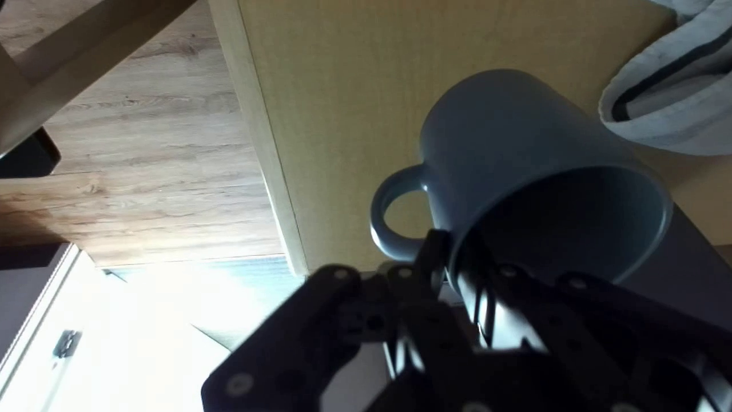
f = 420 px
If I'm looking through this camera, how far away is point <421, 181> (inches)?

7.3 inches.

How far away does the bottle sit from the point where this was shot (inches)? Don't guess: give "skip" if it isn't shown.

skip

